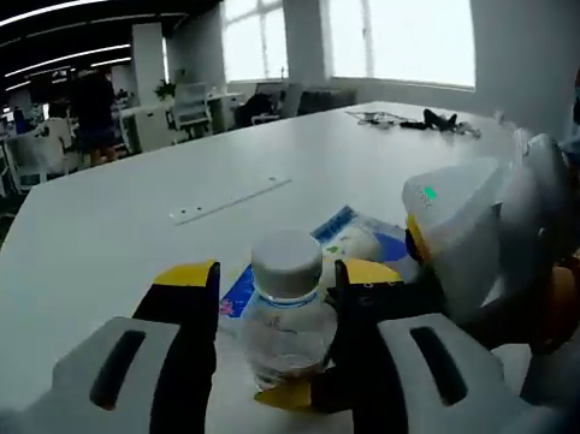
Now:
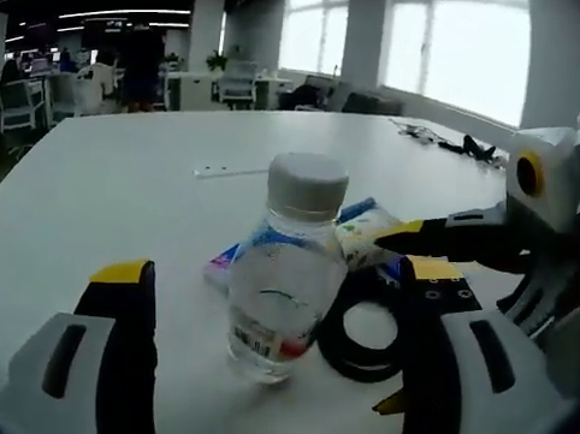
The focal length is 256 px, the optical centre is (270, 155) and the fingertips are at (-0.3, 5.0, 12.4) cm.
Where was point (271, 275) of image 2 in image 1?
[276, 337]
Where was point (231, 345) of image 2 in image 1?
[257, 384]
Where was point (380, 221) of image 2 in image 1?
[359, 236]
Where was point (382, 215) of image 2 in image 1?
[360, 227]
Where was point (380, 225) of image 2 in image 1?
[359, 241]
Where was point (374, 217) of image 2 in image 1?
[353, 232]
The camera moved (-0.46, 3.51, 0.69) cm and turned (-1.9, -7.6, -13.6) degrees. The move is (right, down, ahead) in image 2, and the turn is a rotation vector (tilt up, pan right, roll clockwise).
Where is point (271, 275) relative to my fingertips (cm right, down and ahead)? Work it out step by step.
In image 1: (276, 337)
Lens distortion: too large to triangulate
Estimated depth ≈ 9.7 cm
Right of the camera ≈ 0.0 cm
Down from the camera ≈ 5.0 cm
From the fingertips = (right, down, depth) - fingertips = (0.0, 5.0, 9.7) - (-0.3, 5.0, 12.4) = (0.3, 0.0, -2.7) cm
Between the fingers? maybe
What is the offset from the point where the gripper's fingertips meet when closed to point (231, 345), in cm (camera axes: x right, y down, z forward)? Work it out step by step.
In image 1: (257, 384)
Lens distortion: too large to triangulate
Estimated depth ≈ 13.1 cm
Right of the camera ≈ -2.6 cm
Down from the camera ≈ 12.4 cm
From the fingertips = (right, down, depth) - fingertips = (-2.6, 12.4, 13.1) - (-0.3, 5.0, 12.4) = (-2.3, 7.4, 0.7) cm
Between the fingers? no
